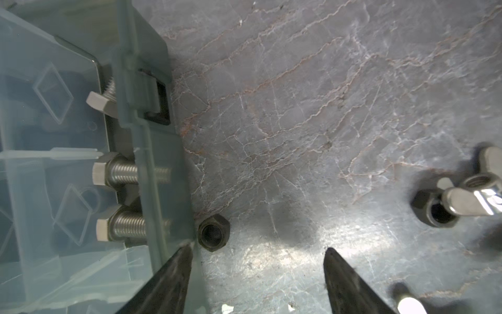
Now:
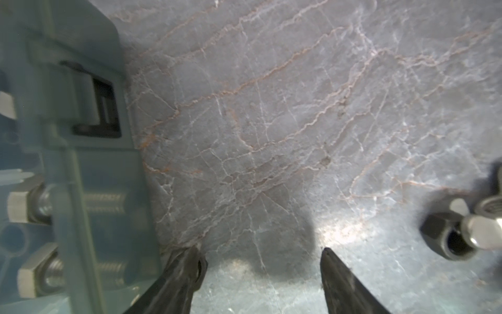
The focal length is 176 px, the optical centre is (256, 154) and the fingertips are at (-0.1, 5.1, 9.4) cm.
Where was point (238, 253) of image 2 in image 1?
[255, 220]
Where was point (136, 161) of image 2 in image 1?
[179, 143]
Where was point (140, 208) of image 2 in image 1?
[180, 181]
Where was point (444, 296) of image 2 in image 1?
[434, 263]
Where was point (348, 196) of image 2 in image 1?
[347, 174]
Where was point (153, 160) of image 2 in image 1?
[189, 144]
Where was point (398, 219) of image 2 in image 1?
[390, 195]
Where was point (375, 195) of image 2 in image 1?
[370, 174]
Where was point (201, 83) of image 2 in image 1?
[228, 84]
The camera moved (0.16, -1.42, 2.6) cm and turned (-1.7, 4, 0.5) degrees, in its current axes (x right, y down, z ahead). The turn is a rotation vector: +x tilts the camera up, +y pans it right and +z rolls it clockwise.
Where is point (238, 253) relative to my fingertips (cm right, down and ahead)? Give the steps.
Match in image 1: (255, 220)
Lens distortion: small
Without the rotation = (255, 220) rotated by (1.7, -4, -0.5) degrees = (243, 214)
Parallax in y = 214 − 253 = -39 px
Pixels from centre = 214 − 154 = 60 px
Depth = (focal length × move down − pixels from centre × move ahead) / parallax = (176 × (-1.42) − 60 × 2.6) / (-39) = (-249.92 − 156) / (-39) = -405.92 / (-39) = 10.4 cm
Right of the camera ≈ -1.1 cm
Down from the camera ≈ 5.5 cm
From the fingertips = (right, down, depth) − fingertips = (-1.1, 5.5, 10.4) − (-0.1, 5.1, 9.4) = (-1.0, 0.4, 1.0) cm
Between the fingers? maybe
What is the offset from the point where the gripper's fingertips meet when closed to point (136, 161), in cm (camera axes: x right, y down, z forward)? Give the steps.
Match in image 1: (179, 143)
Lens distortion: small
Without the rotation = (179, 143) rotated by (1.7, -4, -0.5) degrees = (164, 138)
Parallax in x = 164 − 136 = 28 px
Pixels from centre = 164 − 256 = -92 px
Depth = (focal length × move right − pixels from centre × move ahead) / parallax = (176 × 0.16 − (-92) × 2.6) / 28 = (28.16 − (-239.2)) / 28 = 267.36 / 28 = 9.5 cm
Right of the camera = (x − centre x) × depth / focal length = (136 − 256) × 9.5 / 176 = -6.5 cm
Down from the camera = (y − centre y) × depth / focal length = (161 − 154) × 9.5 / 176 = 0.4 cm
From the fingertips = (right, down, depth) − fingertips = (-6.5, 0.4, 9.5) − (-0.1, 5.1, 9.4) = (-6.4, -4.7, 0.1) cm
Between the fingers? no
